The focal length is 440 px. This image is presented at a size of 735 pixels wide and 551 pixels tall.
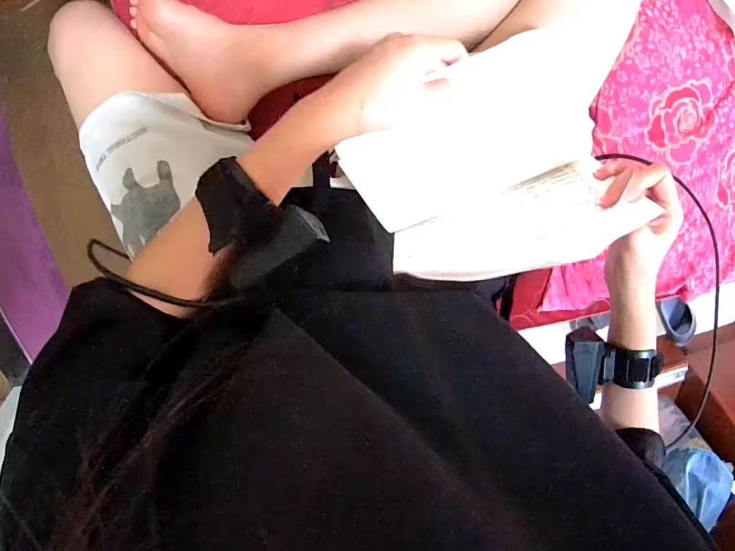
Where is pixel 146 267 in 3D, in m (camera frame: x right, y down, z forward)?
(-0.161, -0.007, 0.288)

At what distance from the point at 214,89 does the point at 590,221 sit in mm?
384

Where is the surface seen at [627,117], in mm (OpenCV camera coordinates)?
(297, -187, 414)

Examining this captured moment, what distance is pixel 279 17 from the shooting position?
426 millimetres

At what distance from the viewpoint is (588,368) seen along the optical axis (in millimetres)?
346

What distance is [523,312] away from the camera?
623 millimetres

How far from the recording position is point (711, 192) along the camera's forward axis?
42.0cm

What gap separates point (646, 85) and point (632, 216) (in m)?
0.229

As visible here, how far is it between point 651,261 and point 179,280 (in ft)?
1.193

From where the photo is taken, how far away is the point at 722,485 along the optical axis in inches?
27.41

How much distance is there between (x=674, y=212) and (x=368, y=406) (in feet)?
0.929

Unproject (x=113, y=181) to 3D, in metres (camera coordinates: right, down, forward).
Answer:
(-0.265, -0.099, 0.391)

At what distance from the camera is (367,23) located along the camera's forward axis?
386 mm

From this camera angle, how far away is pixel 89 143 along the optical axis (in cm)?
38.3

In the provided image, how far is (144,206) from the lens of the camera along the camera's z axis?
401 mm

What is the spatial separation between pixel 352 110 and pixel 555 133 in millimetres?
231

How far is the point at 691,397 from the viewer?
976mm
